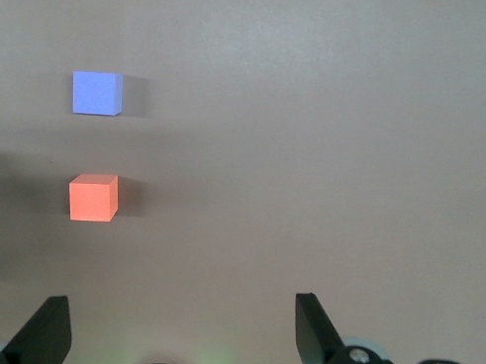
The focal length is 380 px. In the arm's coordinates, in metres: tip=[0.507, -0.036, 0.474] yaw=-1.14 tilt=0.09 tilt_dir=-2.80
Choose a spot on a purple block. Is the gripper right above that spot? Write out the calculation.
Purple block: pixel (97, 93)
Where the gripper would land: (201, 139)
Error right in the picture ≈ -0.148 m
Error up in the picture ≈ 0.077 m
Picture right, in the arm's axes = (cos(yaw), sin(yaw)) = (cos(-1.14), sin(-1.14)) = (0.418, -0.909)
Picture up, in the arm's axes = (-sin(yaw), cos(yaw)) = (0.909, 0.418)
Move = error right · picture right + error up · picture up = -0.148 · (0.418, -0.909) + 0.077 · (0.909, 0.418) = (0.008, 0.167) m
New position = tip + move = (0.507, -0.036) + (0.008, 0.167) = (0.515, 0.131) m
Length of the move = √(0.008² + 0.167²) = 0.167 m
Lined up (within 0.02 m)? 0.167 ≥ 0.02, so no
